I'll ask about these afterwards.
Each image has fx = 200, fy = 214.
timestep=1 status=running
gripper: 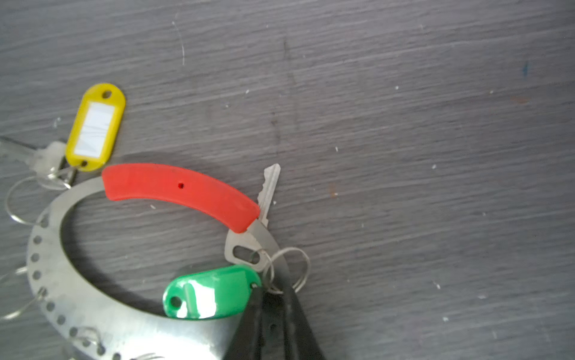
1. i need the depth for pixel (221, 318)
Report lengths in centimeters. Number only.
10
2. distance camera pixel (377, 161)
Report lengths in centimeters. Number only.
11
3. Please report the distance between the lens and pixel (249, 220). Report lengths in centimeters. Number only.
10
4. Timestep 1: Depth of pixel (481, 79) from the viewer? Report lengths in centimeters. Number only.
12
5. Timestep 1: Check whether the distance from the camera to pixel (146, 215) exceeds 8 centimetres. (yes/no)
Yes.
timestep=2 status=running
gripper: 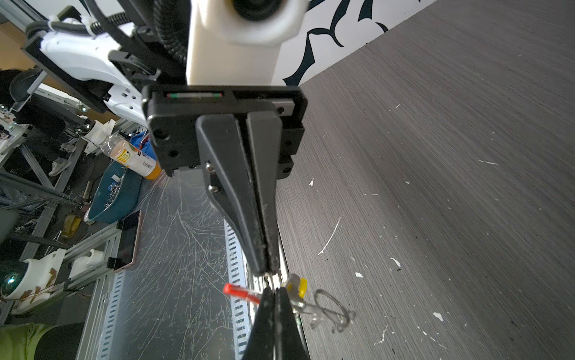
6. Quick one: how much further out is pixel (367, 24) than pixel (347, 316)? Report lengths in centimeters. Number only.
29
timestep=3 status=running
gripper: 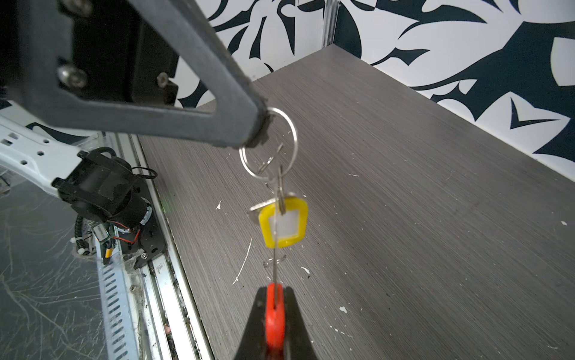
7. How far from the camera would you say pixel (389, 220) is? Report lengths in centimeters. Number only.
38
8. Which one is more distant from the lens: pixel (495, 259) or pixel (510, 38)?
pixel (510, 38)
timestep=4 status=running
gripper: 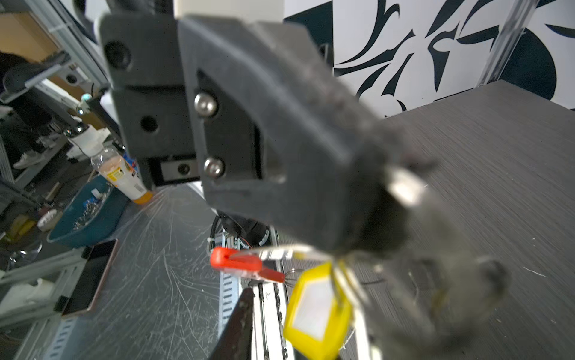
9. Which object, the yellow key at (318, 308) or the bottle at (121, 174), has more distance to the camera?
bottle
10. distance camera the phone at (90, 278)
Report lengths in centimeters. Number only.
49
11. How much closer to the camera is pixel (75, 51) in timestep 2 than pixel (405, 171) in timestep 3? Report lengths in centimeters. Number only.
16
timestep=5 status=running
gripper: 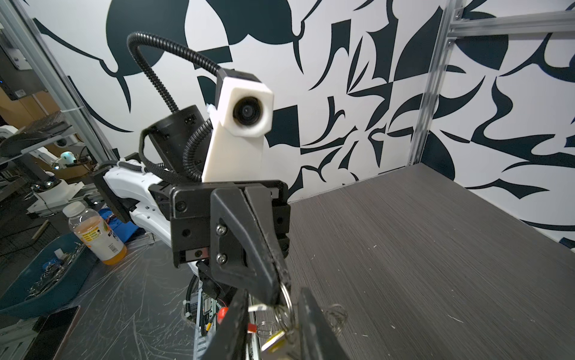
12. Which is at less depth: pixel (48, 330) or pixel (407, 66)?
pixel (48, 330)
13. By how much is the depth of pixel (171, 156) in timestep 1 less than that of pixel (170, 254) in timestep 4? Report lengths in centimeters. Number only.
36
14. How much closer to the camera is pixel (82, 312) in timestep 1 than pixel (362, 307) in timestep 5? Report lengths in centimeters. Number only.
32
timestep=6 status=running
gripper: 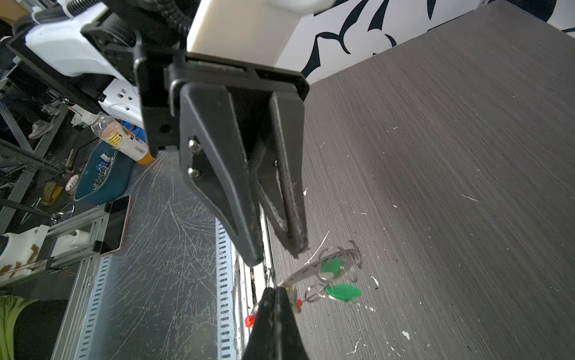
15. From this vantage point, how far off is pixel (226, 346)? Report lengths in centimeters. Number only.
37
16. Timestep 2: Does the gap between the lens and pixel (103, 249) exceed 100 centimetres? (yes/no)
No.
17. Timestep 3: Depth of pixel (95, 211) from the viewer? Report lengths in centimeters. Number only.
30
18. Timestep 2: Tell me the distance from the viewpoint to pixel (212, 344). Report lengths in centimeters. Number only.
37
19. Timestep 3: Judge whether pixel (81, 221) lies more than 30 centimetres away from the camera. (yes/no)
Yes.
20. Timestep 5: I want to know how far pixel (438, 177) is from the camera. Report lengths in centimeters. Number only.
69
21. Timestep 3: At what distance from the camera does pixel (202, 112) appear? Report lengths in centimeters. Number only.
7
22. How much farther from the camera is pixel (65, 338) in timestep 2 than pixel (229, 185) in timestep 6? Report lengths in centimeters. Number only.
50
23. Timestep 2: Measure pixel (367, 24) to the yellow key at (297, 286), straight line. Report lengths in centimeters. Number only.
75
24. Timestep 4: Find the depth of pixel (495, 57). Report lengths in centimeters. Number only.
58
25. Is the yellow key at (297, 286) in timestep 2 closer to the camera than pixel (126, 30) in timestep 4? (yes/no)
No.
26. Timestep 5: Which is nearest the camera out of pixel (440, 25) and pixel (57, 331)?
pixel (57, 331)
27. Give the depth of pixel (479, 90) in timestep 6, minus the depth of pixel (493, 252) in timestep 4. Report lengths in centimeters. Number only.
10
